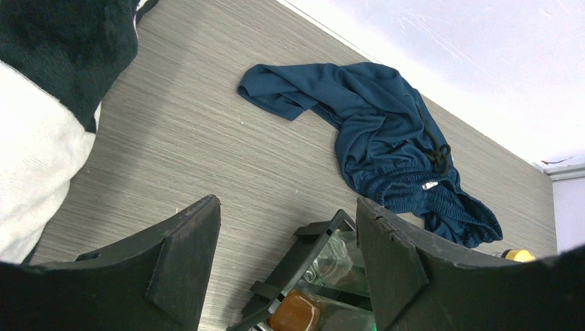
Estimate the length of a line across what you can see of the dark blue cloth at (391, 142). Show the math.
Physical span ≈ 44.8 cm
Opposite edges: (298, 65), (501, 235)
Apparent span = sqrt((501 - 298)^2 + (235 - 65)^2) = 265 px
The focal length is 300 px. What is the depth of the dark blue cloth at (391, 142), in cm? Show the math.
Distance = focal length * physical span / apparent span = 300 * 44.8 / 265 = 50.7 cm
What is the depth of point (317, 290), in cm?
40.4
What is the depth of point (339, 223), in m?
0.35
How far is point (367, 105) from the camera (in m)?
0.47
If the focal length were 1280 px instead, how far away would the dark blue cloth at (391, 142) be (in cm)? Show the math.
Distance = focal length * physical span / apparent span = 1280 * 44.8 / 265 = 216.4 cm
